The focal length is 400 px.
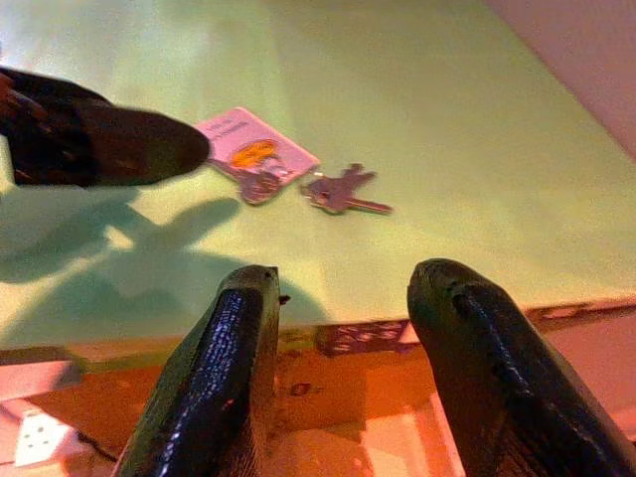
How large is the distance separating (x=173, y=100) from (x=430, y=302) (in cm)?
28.6

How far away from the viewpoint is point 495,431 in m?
0.064

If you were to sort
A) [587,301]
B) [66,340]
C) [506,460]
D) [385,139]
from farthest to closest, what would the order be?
[385,139] > [587,301] > [66,340] > [506,460]

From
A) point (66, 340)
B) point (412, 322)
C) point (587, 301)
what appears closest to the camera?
point (412, 322)

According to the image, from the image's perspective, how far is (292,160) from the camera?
0.281 metres

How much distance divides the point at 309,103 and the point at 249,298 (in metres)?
0.280

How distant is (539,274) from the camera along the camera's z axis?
24.6 centimetres

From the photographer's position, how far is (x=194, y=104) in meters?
0.309

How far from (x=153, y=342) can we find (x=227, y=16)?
34.7 cm

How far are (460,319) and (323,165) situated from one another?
22.0 centimetres

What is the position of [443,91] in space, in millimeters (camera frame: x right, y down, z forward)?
(113, -131, 361)

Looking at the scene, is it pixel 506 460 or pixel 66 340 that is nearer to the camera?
pixel 506 460

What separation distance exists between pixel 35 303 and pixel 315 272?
14.4 centimetres

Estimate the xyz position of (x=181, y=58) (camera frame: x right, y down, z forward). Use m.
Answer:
(-0.120, -0.156, 0.348)

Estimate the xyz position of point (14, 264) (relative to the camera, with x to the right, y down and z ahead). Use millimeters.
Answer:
(-161, 15, 211)

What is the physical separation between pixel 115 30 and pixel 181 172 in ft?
0.893

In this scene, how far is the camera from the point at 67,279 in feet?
0.687

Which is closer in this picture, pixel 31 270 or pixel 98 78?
pixel 31 270

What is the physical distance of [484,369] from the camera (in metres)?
0.066

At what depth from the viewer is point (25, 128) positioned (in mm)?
125

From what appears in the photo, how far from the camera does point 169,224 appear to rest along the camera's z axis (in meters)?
0.238

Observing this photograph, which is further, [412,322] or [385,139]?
[385,139]

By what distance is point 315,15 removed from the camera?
42.8 centimetres
